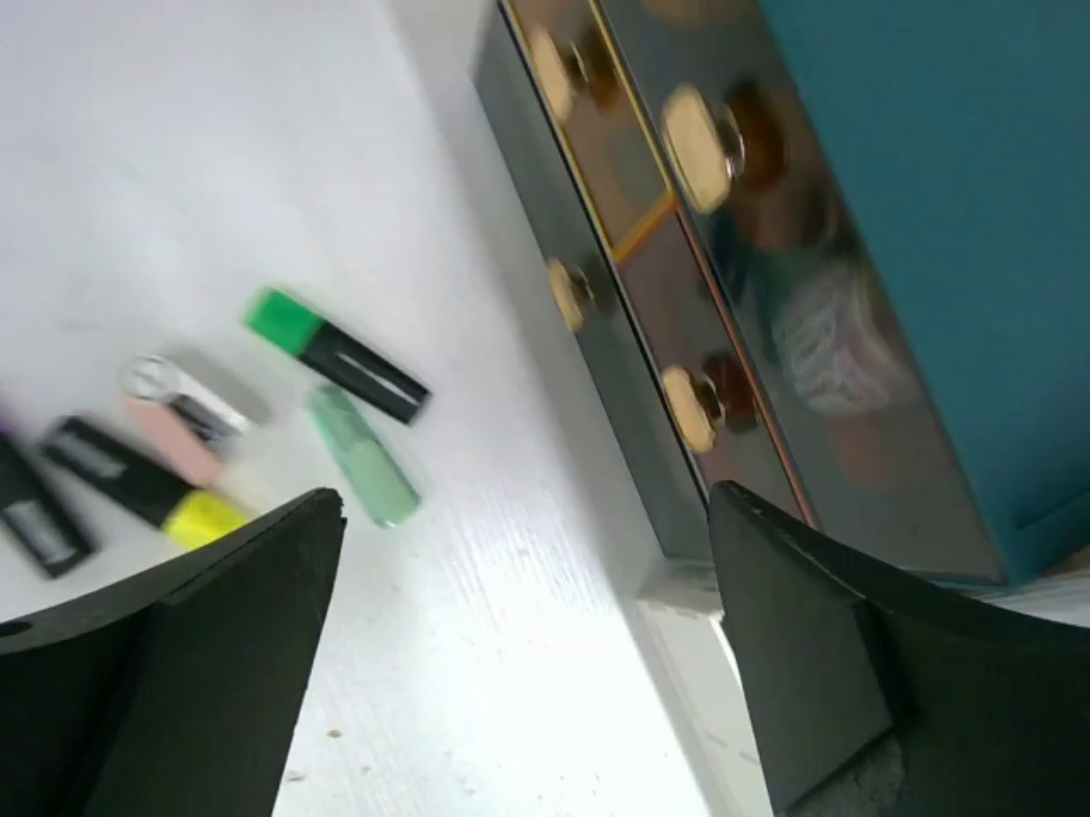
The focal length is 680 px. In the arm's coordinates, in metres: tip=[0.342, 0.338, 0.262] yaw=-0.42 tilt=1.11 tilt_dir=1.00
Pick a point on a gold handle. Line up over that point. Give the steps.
Gold handle: pixel (569, 285)
Going straight down, the gripper lands at: (417, 537)
Offset right in the image ~ 0.071 m
Offset up in the image ~ 0.133 m
Image right, in the arm's axes = (cos(yaw), sin(yaw)) = (cos(-0.42), sin(-0.42)) = (0.913, -0.408)
Image up, in the arm's axes = (-sin(yaw), cos(yaw)) = (0.408, 0.913)
Move = offset right * image right + offset up * image up = 0.071 * (0.913, -0.408) + 0.133 * (0.408, 0.913) = (0.119, 0.092) m
Goal = tip + move = (0.342, 0.338) + (0.119, 0.092) = (0.461, 0.430) m
Distance to move = sqrt(0.119**2 + 0.092**2) = 0.150 m
Lined up to begin with (within 0.02 m)? 0.150 >= 0.02, so no
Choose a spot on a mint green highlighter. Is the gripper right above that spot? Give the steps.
Mint green highlighter: pixel (387, 497)
Going straight down, the gripper lands at: (417, 537)
Offset right in the image ~ -0.018 m
Offset up in the image ~ 0.020 m
Image right, in the arm's axes = (cos(yaw), sin(yaw)) = (cos(-0.42), sin(-0.42)) = (0.913, -0.408)
Image up, in the arm's axes = (-sin(yaw), cos(yaw)) = (0.408, 0.913)
Move = offset right * image right + offset up * image up = -0.018 * (0.913, -0.408) + 0.020 * (0.408, 0.913) = (-0.008, 0.026) m
Goal = tip + move = (0.342, 0.338) + (-0.008, 0.026) = (0.334, 0.364) m
Distance to move = sqrt((-0.008)**2 + 0.026**2) = 0.027 m
Lined up (within 0.02 m)? 0.027 >= 0.02, so no
